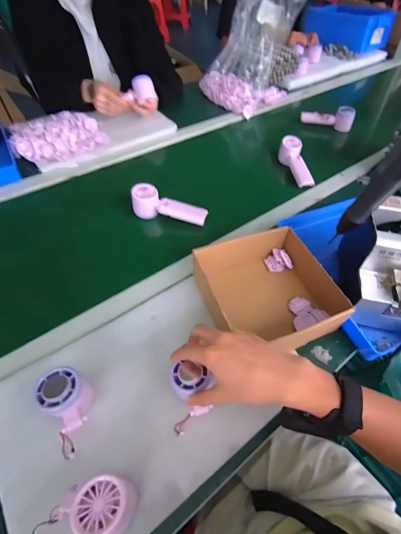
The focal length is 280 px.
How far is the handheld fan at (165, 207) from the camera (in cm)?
60.2
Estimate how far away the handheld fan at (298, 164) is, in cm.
74.0
